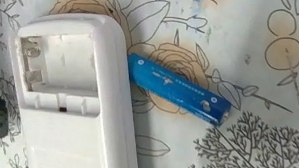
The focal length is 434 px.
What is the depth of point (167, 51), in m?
0.162
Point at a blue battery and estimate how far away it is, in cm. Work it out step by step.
Position in the image: (179, 88)
Endpoints: (128, 64), (226, 115)
Span in pixels = sqrt((226 - 128)^2 + (115 - 64)^2) = 110 px
Physical span: about 4.1 cm
Depth = focal length * physical span / span in pixels = 434 * 4.1 / 110 = 16.2 cm
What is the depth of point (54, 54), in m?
0.173
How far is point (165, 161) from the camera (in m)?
0.175
